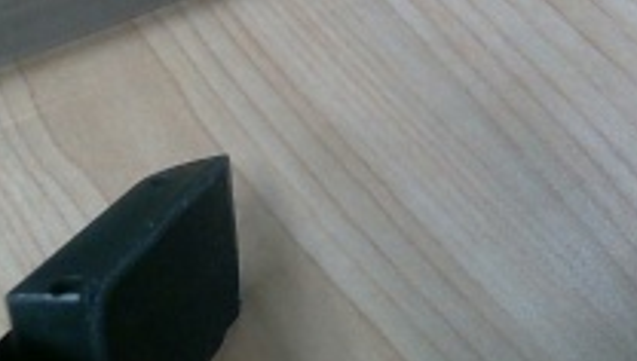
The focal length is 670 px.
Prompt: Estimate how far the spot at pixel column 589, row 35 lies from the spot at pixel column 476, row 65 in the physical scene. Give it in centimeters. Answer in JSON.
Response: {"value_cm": 2.2}

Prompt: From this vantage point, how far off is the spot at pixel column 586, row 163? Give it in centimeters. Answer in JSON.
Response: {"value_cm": 10.6}

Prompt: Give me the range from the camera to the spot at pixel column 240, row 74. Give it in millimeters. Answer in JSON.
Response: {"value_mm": 124}

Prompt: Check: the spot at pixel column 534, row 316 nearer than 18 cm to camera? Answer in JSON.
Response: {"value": true}

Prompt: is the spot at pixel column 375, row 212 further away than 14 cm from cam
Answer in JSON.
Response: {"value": false}

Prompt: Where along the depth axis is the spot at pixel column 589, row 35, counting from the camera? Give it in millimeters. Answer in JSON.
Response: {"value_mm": 117}

